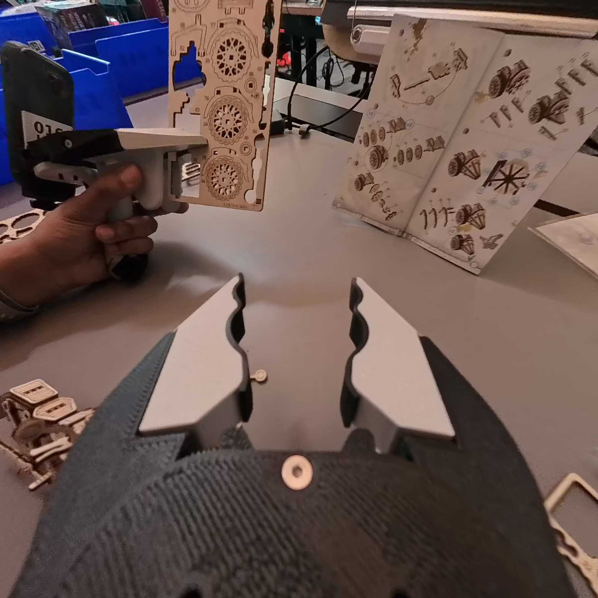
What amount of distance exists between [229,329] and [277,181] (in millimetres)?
328

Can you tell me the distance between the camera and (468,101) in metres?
0.211

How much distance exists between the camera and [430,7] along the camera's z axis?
0.222 metres

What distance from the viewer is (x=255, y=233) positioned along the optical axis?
0.986ft

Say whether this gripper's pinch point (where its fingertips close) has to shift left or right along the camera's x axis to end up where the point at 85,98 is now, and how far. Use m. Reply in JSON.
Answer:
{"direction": "left", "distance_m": 0.347}

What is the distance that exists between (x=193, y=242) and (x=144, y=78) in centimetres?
64.9

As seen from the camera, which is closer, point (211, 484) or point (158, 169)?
point (211, 484)

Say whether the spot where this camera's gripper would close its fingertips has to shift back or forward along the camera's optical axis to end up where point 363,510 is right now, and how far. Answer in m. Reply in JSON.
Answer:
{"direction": "back", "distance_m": 0.108}

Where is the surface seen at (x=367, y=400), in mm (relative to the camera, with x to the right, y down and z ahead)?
(19, 27, 68)

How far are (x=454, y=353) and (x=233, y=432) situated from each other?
0.650 ft

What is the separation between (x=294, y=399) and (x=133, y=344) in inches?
5.88

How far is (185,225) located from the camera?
12.43 inches

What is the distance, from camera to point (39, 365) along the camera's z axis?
0.214 meters

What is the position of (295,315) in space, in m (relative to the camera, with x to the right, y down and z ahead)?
(-0.004, 0.015, 0.230)

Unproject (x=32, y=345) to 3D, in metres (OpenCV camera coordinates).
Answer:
(-0.240, 0.042, 0.225)

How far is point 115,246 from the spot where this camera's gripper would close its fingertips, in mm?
197

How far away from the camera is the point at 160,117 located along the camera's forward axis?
537 millimetres

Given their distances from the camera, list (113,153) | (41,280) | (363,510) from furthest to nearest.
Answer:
(41,280), (113,153), (363,510)

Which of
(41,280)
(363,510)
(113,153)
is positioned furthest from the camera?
(41,280)

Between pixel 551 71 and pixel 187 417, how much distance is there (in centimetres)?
30.7

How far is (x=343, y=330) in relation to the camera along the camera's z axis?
0.716 ft

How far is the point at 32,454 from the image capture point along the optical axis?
4.44 inches

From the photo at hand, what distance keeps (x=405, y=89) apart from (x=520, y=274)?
204 mm

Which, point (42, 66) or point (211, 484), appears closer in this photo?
point (211, 484)

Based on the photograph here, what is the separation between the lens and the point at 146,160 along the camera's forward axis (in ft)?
0.689

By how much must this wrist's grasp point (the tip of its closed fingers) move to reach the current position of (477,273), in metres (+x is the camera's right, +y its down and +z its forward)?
(0.173, -0.010, 0.090)

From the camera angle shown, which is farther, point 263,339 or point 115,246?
point 115,246
